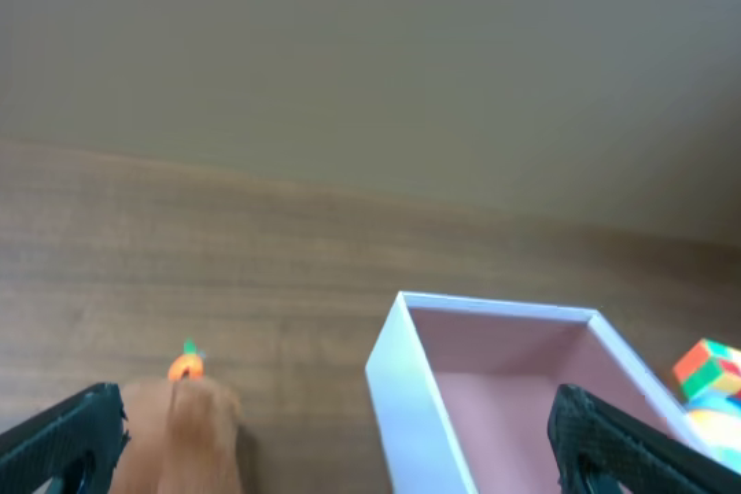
Question: Figure out whether the brown plush seen at (x=177, y=460) lies left or right of the hand.
Answer: Left.

Question: Estimate how far from the lens the brown plush seen at (x=177, y=460) is.
Answer: 20.5 centimetres.

Question: In the robot's wrist image, does the tool tip move up or down to aim at the brown plush seen at (x=177, y=460)?
Answer: Down.

